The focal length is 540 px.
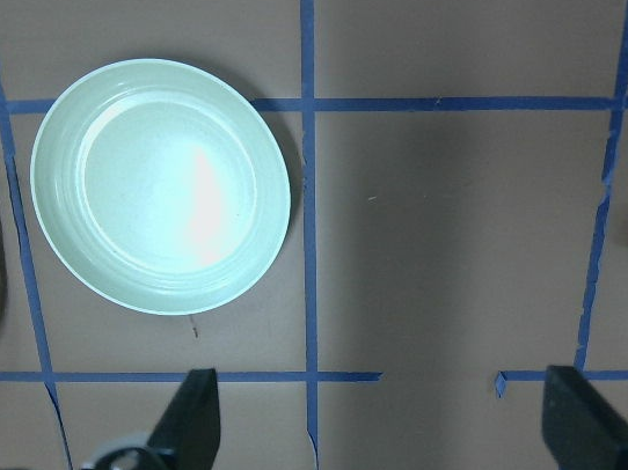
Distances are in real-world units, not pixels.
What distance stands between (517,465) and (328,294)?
0.818 ft

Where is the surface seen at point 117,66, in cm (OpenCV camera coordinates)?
(-14.0, -12.1, 39.9)

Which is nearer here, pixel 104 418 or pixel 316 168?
pixel 316 168

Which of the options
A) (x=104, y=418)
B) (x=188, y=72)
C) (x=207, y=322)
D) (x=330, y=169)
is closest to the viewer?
(x=188, y=72)

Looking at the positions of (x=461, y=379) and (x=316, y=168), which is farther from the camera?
(x=461, y=379)

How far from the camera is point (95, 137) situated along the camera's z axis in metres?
0.428

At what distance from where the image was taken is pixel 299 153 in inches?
16.87

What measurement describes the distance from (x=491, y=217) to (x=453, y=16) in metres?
0.156

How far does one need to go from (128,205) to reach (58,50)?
125 millimetres

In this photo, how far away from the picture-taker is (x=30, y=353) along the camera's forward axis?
1.606 ft

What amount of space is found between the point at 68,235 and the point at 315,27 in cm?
25.1

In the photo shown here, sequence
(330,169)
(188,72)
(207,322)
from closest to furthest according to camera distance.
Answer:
(188,72) < (330,169) < (207,322)

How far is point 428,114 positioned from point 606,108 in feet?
0.448

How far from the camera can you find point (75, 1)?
1.339 feet

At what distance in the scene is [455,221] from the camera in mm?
437

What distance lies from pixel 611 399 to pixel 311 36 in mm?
408

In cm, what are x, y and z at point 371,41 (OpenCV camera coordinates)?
(4.3, -14.4, 40.3)

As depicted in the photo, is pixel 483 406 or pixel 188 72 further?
pixel 483 406

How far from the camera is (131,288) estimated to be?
450 mm

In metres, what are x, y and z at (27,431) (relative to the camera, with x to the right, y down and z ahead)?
(-0.267, 0.184, 0.513)

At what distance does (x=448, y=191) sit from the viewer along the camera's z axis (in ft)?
1.412

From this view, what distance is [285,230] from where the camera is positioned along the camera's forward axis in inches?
16.59

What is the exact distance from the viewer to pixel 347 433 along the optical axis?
0.497m
